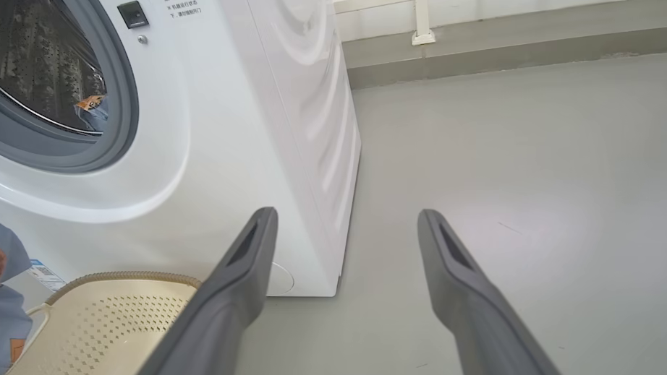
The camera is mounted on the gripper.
Identify the one closer to the camera: the spot at pixel (267, 156) or the spot at pixel (297, 239).
=> the spot at pixel (267, 156)
Say the depth of the spot at pixel (520, 15). I need it in mm.
=> 1057 mm
Say whether the spot at pixel (265, 96) is located less than 200 mm from the camera that shot this. (Y/N)
=> N
Estimate the camera's range to the spot at pixel (661, 342). I need it in mm.
=> 403 mm
Tell me how far into the scene the spot at pixel (656, 249) sits, measured from the camera. I need it in mm.
=> 486 mm
Would you say the spot at pixel (317, 46) lies more than 860 mm from where the camera is? (Y/N)
=> N
